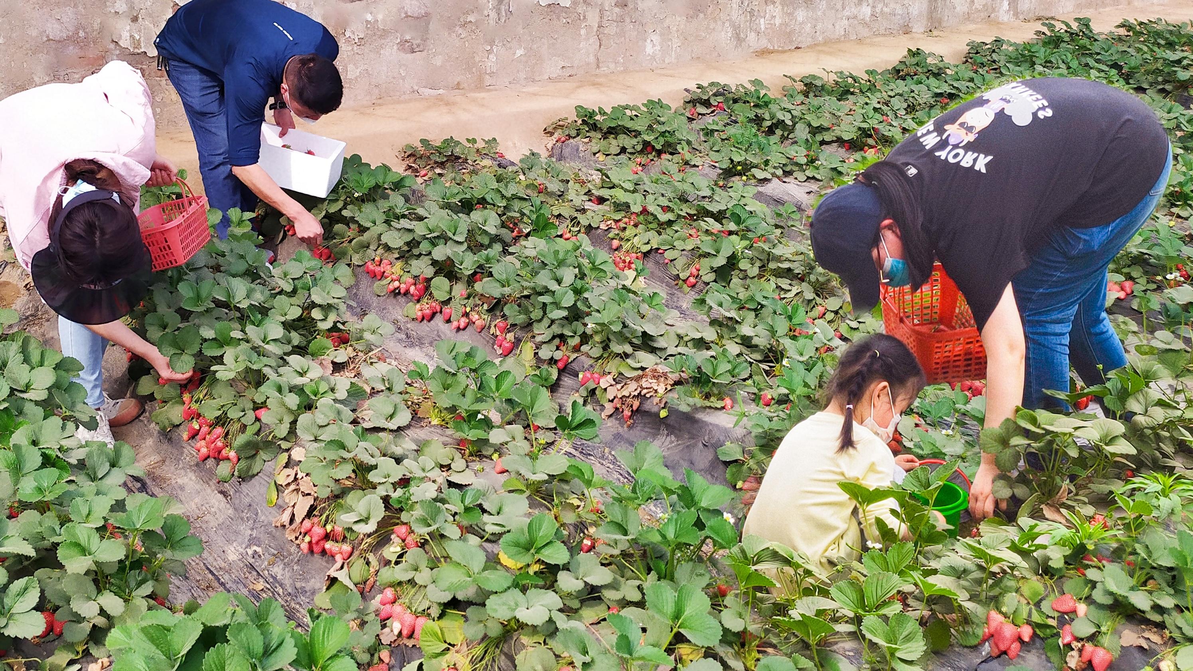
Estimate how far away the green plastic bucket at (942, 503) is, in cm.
229.1
